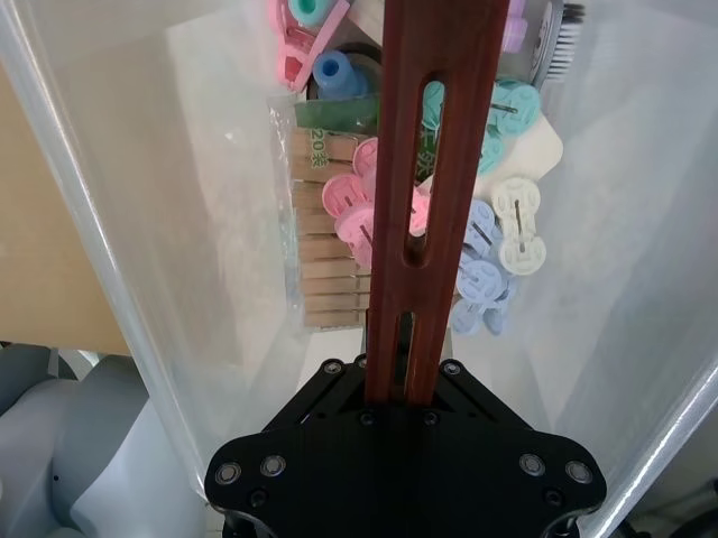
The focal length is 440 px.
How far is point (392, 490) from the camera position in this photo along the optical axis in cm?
10.4

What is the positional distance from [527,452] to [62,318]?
501 mm

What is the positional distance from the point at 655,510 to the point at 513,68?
174.2 cm

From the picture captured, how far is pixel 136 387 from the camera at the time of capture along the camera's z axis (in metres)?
0.526

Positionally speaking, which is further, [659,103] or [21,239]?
[21,239]

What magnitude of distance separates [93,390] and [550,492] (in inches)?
21.67

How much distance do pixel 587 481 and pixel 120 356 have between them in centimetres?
58.0

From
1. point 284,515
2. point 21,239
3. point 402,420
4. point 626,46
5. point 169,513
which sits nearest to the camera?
point 284,515

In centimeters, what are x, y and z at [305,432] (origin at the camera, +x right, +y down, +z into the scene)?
(-1.4, 4.4, 12.0)

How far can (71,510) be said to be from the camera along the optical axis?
0.485 meters

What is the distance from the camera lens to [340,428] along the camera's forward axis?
0.121 m

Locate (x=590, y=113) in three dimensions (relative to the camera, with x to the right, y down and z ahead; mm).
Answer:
(126, -84, 235)

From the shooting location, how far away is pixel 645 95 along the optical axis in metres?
0.226

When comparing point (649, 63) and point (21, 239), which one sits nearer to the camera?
point (649, 63)

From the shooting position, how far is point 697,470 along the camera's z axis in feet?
4.185

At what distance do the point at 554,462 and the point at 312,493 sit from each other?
0.060 meters

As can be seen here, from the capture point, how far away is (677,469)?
129.8 cm

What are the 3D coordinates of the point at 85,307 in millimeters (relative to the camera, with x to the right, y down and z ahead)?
(-278, 39, 447)

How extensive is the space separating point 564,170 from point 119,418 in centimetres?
51.8

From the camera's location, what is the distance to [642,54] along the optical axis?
21.3cm

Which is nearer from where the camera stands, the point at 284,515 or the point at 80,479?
the point at 284,515

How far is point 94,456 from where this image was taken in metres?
0.485

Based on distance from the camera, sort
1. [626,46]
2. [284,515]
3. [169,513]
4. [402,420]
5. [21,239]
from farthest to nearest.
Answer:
1. [169,513]
2. [21,239]
3. [626,46]
4. [402,420]
5. [284,515]
